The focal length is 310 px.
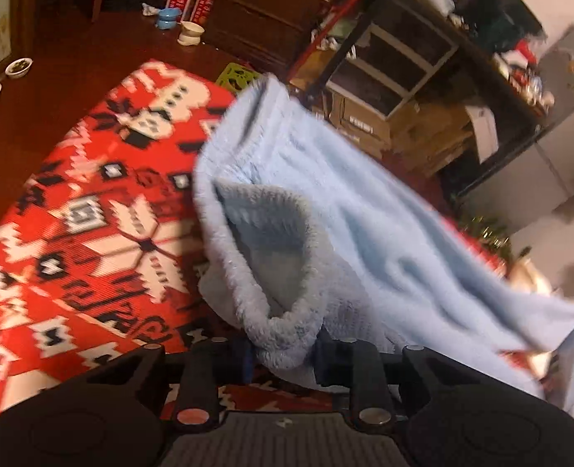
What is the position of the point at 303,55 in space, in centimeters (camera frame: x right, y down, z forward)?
(7.4, -78.9, 120.5)

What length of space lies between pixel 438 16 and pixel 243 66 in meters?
0.841

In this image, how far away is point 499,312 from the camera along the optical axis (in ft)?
1.164

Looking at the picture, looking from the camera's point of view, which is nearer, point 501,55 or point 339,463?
point 339,463

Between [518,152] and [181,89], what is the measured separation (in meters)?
1.503

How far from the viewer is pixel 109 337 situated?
0.626 feet

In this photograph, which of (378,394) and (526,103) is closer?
(378,394)

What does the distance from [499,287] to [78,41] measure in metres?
1.677

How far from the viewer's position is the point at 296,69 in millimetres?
1277

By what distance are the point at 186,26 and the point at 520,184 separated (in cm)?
182.8

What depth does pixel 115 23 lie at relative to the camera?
1114 millimetres

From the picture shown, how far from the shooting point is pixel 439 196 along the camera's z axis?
149.7cm

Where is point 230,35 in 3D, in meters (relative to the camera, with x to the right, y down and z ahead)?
(-0.267, -0.946, 1.241)

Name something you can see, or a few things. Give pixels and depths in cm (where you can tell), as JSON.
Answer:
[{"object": "red blanket", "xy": [91, 231], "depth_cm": 21.9}, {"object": "blue pants", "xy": [368, 231]}]

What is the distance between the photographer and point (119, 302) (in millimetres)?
206

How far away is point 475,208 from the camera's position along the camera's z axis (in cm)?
147.8

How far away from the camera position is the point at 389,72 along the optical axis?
139.6 cm

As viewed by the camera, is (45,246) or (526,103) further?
(526,103)
